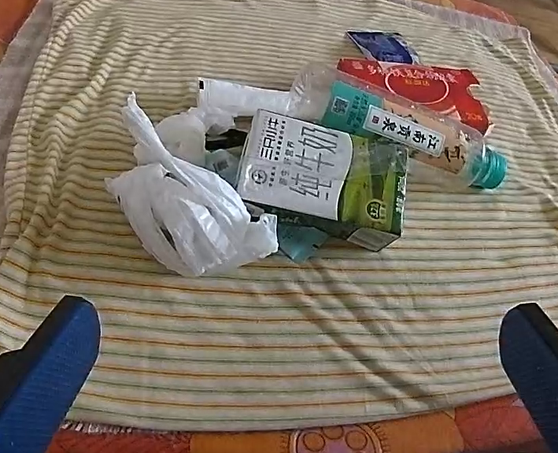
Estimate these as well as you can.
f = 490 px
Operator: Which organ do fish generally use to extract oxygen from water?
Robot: Gills
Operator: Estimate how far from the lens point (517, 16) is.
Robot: 1417 mm
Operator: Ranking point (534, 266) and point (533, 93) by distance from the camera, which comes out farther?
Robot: Point (533, 93)
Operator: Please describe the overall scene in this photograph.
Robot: A pile of assorted packaging, including a milk carton, a clear plastic bottle with a teal cap, a white plastic bag and a red package, rests on a striped cloth. Two blue gripper fingers are visible at the lower left and lower right edges. A patterned orange surface can be seen beyond the lower edge of the cloth.
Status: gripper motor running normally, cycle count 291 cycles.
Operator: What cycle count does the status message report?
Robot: 291 cycles
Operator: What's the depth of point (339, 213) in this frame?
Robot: 291 mm
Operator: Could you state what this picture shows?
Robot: The picture shows a heap of used packaging and a plastic bottle lying on a striped cloth, viewed from between two blue gripper fingers.
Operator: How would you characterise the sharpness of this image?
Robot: Slightly soft, but mostly clear
